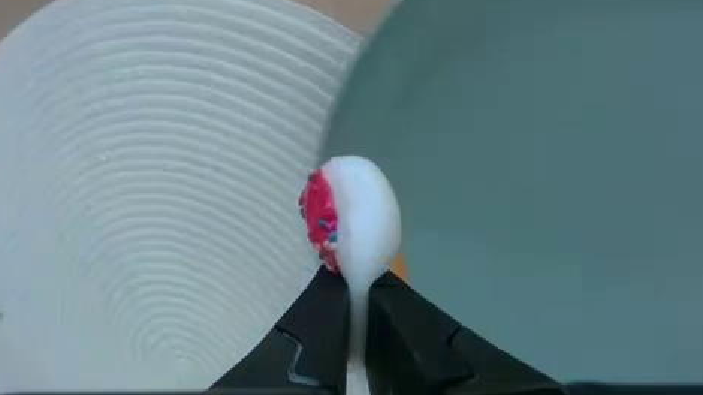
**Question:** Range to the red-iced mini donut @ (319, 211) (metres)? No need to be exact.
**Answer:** 0.10 metres.

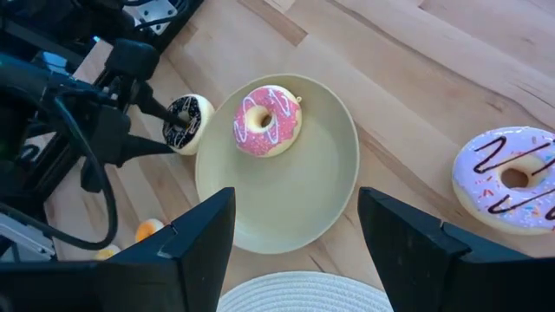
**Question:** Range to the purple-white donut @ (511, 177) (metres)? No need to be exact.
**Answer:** 0.22 metres.

